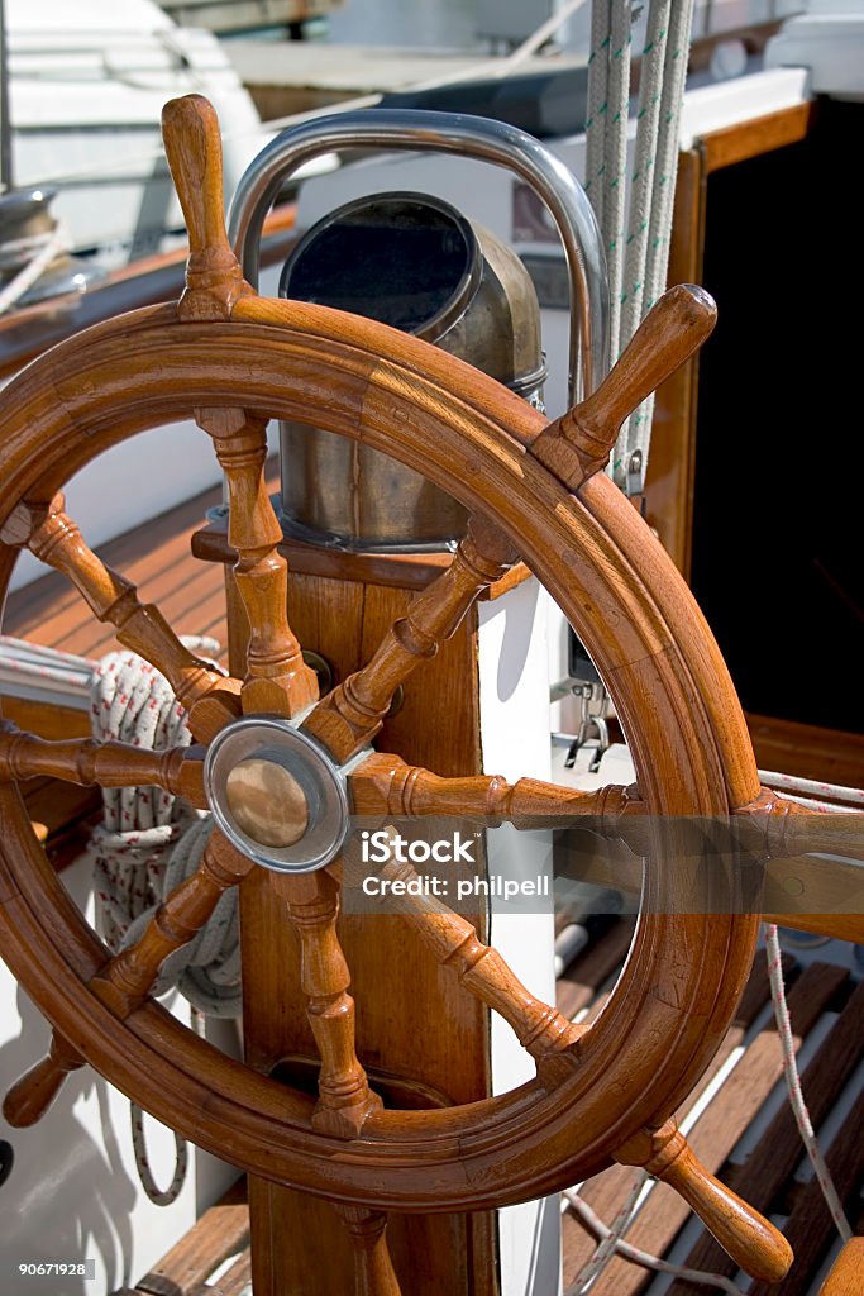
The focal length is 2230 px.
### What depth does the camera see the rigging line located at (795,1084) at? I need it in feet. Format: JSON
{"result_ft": 7.7}

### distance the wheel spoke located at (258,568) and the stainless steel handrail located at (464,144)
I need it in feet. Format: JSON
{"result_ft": 1.4}

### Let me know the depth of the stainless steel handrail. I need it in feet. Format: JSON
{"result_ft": 6.2}

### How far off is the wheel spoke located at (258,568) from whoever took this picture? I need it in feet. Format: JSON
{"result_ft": 5.8}

